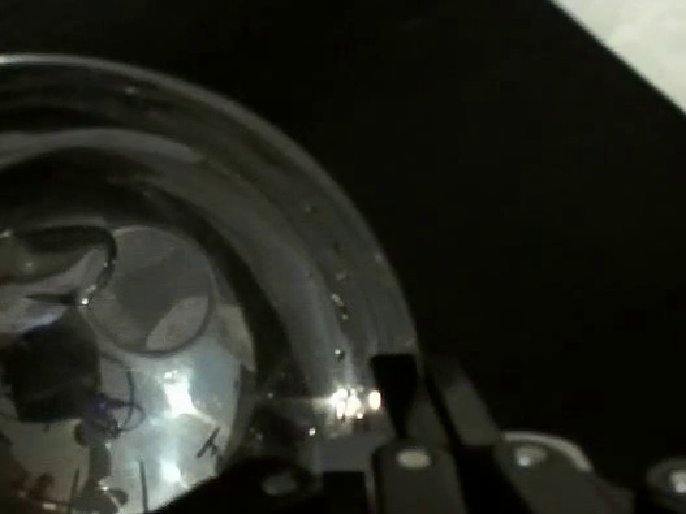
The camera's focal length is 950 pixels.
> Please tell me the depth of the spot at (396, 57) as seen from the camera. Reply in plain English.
Maybe 29.2 centimetres.
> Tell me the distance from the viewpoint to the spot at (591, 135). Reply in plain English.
30.4 centimetres from the camera.
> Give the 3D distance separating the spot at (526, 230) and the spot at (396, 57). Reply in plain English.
About 6.9 centimetres, straight-line.
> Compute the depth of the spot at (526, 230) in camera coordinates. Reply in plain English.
Maybe 31.3 centimetres.
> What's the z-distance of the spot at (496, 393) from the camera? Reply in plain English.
Estimated at 33.1 centimetres.
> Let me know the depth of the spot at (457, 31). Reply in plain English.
Its depth is about 29.1 centimetres.
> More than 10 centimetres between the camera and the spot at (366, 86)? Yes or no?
yes
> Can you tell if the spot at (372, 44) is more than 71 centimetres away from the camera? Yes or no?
no
